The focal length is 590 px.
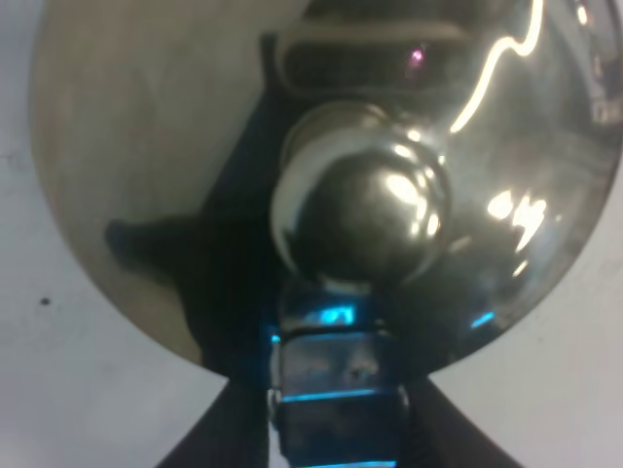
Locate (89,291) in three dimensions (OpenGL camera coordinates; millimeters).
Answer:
(-75, -20, -201)

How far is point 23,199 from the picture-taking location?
18.5cm

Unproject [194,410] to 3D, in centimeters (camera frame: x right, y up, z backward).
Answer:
(-4.4, -6.8, -22.5)

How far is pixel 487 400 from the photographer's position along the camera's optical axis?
0.760 feet

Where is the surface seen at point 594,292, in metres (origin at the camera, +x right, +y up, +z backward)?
(0.100, -0.021, -0.210)

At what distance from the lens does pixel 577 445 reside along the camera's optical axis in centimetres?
24.2

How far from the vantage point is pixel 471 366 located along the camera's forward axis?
0.225 metres

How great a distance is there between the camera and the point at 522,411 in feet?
0.769

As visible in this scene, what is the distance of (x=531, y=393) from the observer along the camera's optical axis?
230mm

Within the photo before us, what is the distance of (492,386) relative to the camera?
0.229 metres

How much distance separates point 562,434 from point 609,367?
3.6cm

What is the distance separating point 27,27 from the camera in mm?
164

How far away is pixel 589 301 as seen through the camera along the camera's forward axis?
21.2 centimetres
